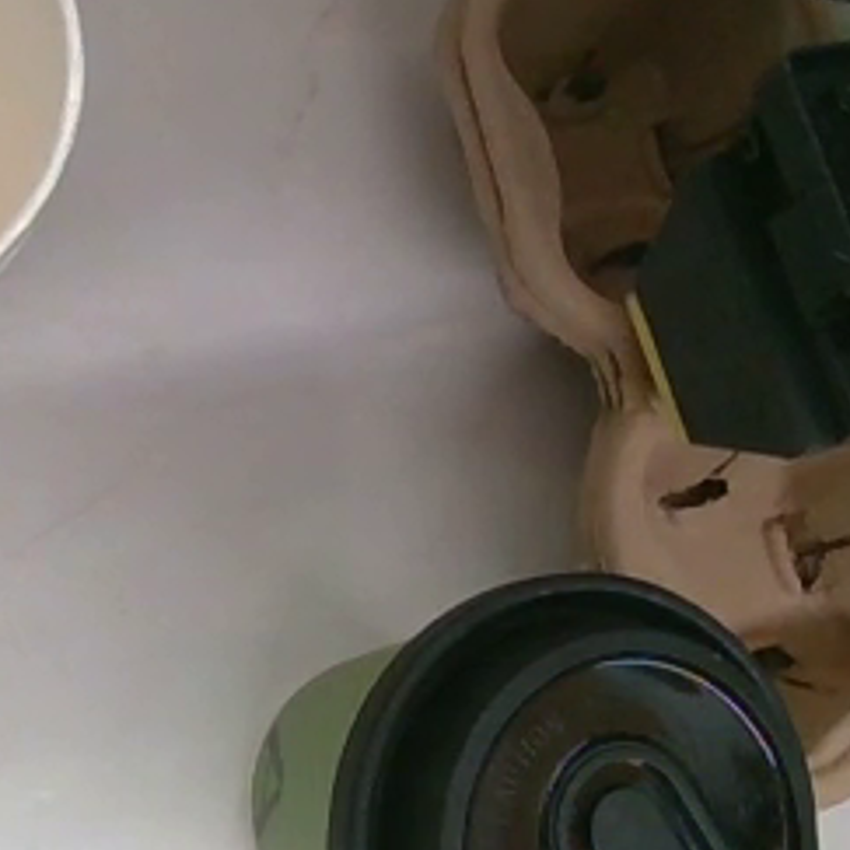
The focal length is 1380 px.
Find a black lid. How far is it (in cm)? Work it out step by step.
Position in the image: (575, 834)
Endpoints: (334, 846), (816, 846)
Span in pixels = 816 - 334 = 482 px
True span ≈ 8.2 cm
Depth = focal length · true span / span in pixels = 1380 · 8.2 / 482 = 23.5 cm
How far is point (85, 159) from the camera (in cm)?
32.8
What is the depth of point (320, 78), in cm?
35.3
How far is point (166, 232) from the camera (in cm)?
33.3
